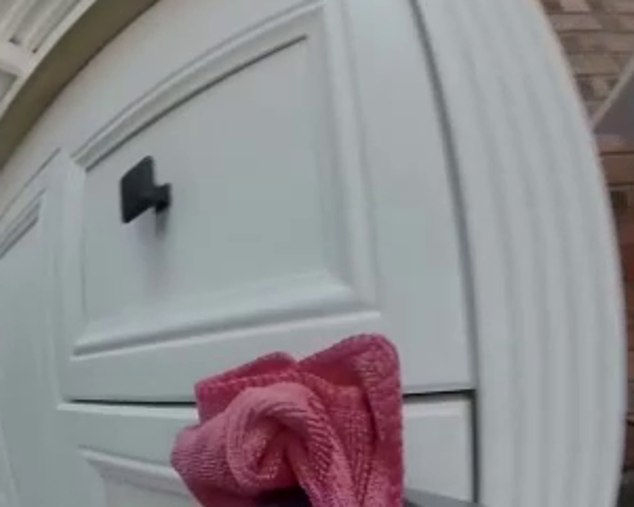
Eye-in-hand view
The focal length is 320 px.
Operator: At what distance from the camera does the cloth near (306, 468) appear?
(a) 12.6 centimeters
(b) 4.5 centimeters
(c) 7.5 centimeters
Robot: c
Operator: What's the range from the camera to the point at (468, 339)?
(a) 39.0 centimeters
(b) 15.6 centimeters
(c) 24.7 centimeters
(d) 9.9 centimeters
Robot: d
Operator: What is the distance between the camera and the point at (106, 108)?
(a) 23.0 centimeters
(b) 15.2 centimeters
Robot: a
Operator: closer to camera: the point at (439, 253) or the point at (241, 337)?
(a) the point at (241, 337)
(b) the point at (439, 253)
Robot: b
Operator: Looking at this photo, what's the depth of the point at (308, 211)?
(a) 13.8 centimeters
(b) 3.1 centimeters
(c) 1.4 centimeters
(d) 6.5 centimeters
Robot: a
